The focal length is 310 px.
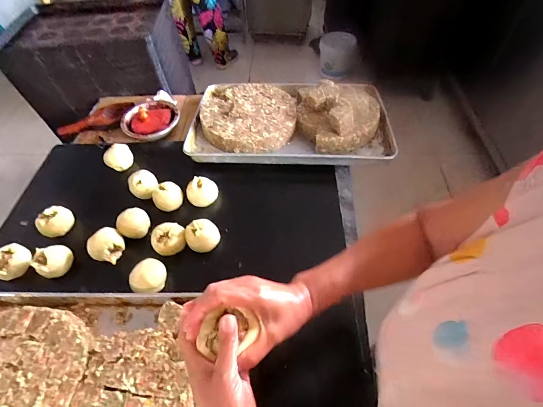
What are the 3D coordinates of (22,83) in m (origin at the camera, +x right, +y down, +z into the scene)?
(-0.930, -0.449, 1.114)

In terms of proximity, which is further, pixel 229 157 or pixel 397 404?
pixel 229 157

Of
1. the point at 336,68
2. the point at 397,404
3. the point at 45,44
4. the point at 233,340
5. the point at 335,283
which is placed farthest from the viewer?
the point at 336,68

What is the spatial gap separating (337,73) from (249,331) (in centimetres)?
264.0

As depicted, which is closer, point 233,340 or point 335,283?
point 233,340

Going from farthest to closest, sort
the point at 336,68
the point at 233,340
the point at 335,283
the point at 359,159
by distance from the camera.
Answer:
1. the point at 336,68
2. the point at 359,159
3. the point at 335,283
4. the point at 233,340

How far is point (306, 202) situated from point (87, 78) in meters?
0.935

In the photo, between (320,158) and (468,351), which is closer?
(468,351)

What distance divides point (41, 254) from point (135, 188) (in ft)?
0.846

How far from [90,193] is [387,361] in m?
0.840

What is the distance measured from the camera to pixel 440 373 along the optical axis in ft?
0.811

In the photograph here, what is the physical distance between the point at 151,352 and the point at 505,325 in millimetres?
550

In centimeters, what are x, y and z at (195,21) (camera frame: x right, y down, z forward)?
(-59.5, -143.0, 237.8)

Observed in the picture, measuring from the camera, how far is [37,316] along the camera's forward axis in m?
0.614

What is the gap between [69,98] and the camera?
1.179 m

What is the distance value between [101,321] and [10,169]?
1647 millimetres

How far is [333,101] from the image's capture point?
95.2 cm

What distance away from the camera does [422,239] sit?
1.306 feet

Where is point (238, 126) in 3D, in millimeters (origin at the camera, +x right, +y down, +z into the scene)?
(-100, -236, 933)

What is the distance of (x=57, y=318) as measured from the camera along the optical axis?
0.610 m

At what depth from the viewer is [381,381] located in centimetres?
29.2

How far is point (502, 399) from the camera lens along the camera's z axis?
0.211 m

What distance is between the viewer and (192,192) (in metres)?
0.804
